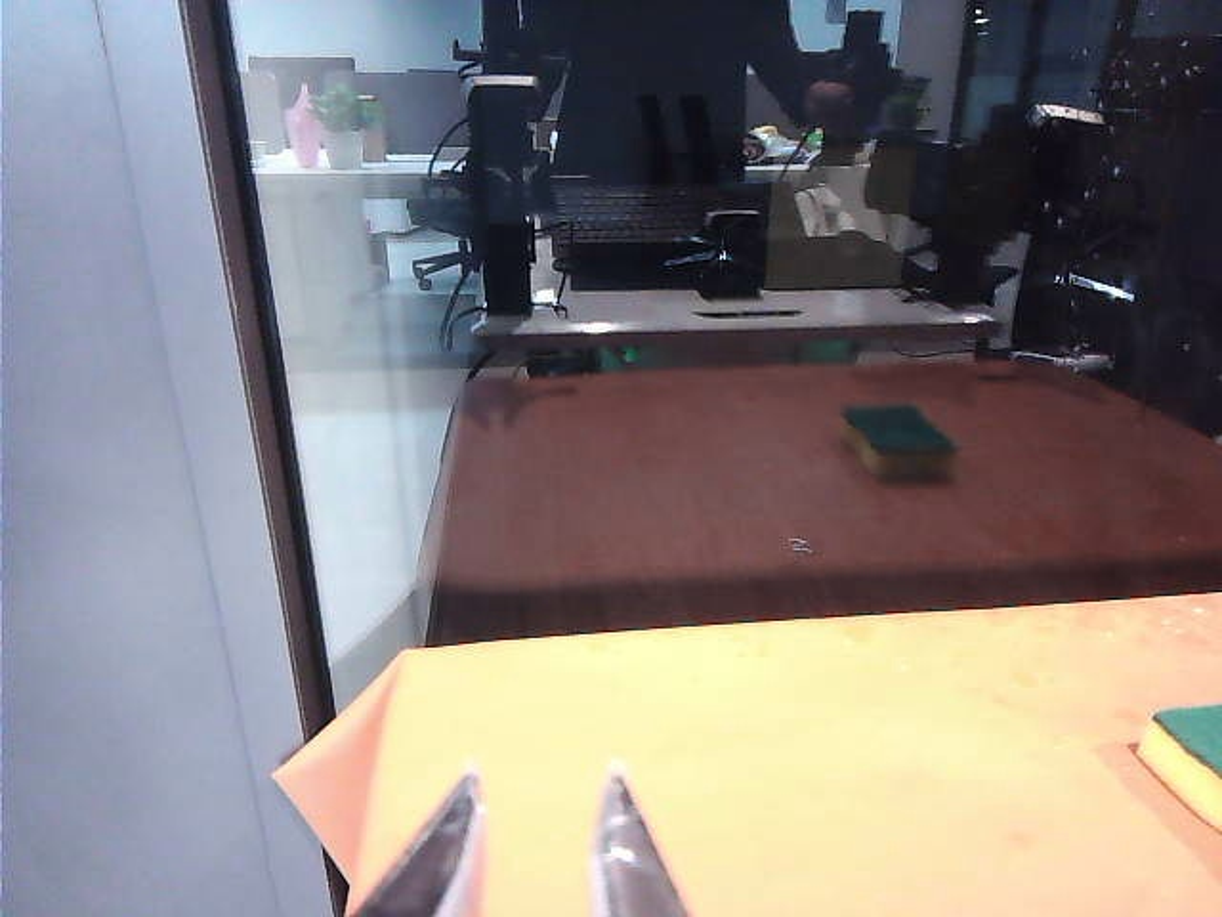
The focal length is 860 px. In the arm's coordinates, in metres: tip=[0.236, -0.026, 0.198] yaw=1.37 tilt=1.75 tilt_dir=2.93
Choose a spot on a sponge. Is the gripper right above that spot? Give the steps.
Sponge: pixel (1180, 744)
Spot straight below the gripper: below the picture
Error right in the picture ~ 0.248 m
Error up in the picture ~ 0.254 m
Picture right, in the arm's axes = (cos(yaw), sin(yaw)) = (cos(1.37), sin(1.37)) = (0.199, 0.980)
Picture up, in the arm's axes = (-sin(yaw), cos(yaw)) = (-0.980, 0.199)
Move = error right * picture right + error up * picture up = 0.248 * (0.199, 0.980) + 0.254 * (-0.980, 0.199) = (-0.200, 0.294) m
New position = tip + move = (0.236, -0.026) + (-0.200, 0.294) = (0.036, 0.268) m
Distance to move = sqrt((-0.200)**2 + 0.294**2) = 0.356 m
Lined up (within 0.02 m)? 0.356 >= 0.02, so no
